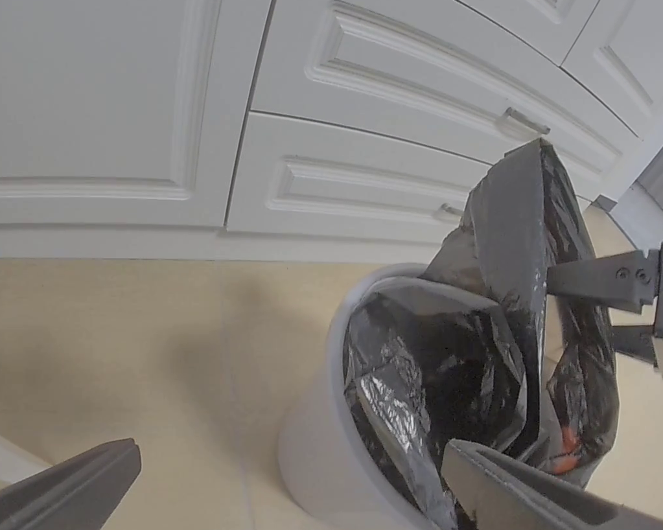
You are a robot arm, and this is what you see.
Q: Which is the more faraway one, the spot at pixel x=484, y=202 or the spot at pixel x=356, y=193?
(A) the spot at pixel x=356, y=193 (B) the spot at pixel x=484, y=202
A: A
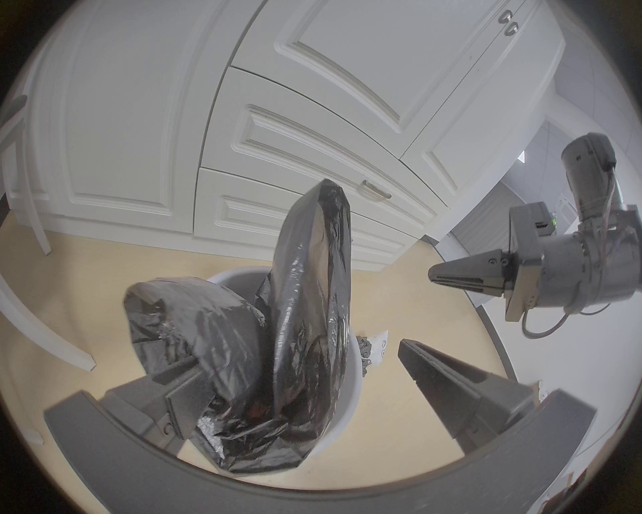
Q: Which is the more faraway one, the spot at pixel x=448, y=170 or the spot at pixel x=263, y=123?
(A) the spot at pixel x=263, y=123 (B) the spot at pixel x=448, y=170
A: B
